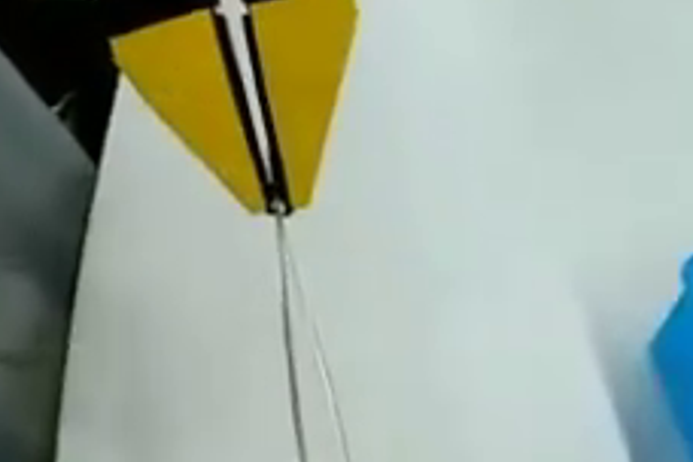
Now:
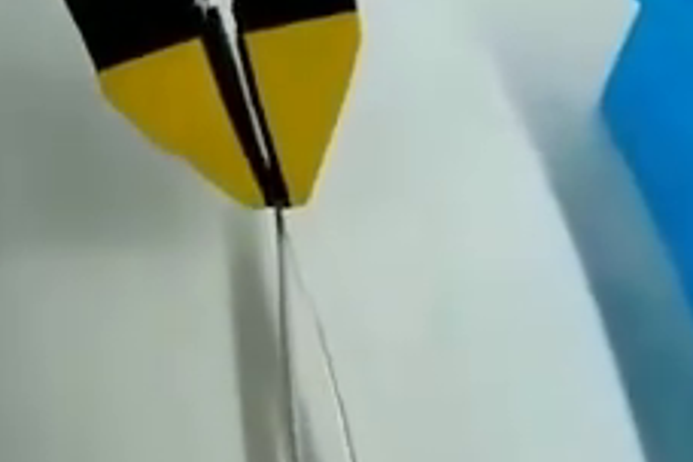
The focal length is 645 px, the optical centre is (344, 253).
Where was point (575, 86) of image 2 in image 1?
[629, 319]
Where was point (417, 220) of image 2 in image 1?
[529, 439]
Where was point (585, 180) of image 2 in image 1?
[638, 404]
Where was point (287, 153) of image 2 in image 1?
moved
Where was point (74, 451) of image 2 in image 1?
out of view
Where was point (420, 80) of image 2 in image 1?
[528, 328]
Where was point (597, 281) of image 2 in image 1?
out of view
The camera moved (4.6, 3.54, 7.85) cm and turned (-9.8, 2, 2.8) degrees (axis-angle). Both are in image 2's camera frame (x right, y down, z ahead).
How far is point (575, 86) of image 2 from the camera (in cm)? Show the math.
Match in image 1: (629, 319)
Lens distortion: too large to triangulate
Depth by eye: about 19.6 cm
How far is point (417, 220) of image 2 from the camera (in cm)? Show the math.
Match in image 1: (529, 439)
Lens distortion: too large to triangulate
Depth by eye: about 16.6 cm
